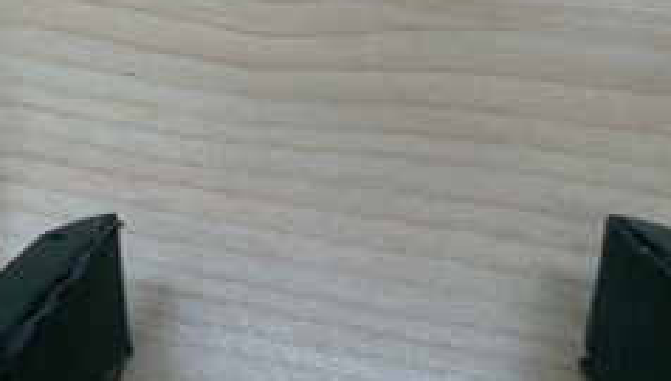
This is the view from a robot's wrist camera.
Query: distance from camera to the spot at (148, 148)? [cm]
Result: About 11.6 cm.
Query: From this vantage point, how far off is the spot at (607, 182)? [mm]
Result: About 116 mm.
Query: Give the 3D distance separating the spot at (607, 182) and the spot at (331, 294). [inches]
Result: About 2.2 in.
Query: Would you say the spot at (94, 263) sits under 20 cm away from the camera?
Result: Yes.
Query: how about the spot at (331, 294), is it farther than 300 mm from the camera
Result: No.
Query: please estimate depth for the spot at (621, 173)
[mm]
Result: About 117 mm.
